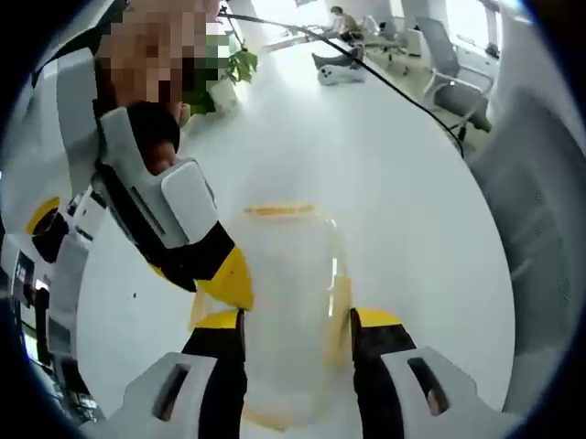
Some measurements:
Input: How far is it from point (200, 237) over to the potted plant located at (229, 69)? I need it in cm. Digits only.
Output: 61.3
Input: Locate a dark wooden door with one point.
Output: Not found
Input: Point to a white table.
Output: (404, 201)
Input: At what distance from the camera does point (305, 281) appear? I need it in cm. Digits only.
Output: 19.8
